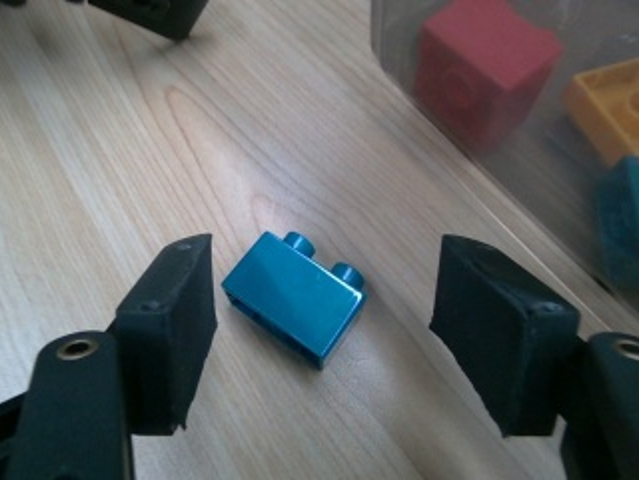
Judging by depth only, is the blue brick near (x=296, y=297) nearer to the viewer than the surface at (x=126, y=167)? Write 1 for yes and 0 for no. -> 1
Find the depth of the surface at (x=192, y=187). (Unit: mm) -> 138
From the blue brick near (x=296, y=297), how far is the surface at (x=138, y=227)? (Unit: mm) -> 59
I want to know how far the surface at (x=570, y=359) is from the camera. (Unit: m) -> 0.070
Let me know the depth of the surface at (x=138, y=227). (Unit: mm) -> 131
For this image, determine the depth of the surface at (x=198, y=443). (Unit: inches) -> 4.1
